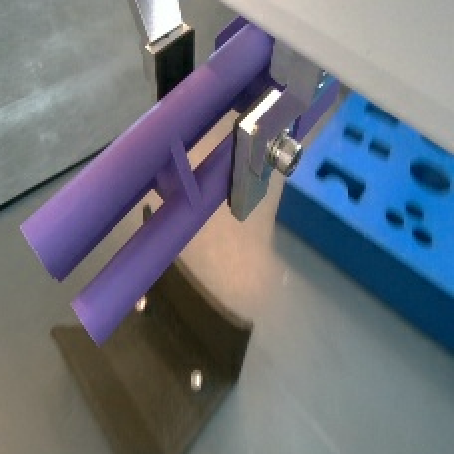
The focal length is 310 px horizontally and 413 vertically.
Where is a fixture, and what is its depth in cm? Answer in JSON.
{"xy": [164, 365], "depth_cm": 27.0}
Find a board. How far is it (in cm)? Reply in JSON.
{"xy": [383, 186], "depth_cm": 33.9}
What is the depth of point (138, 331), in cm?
28.5
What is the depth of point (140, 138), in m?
0.104
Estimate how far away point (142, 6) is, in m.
0.126
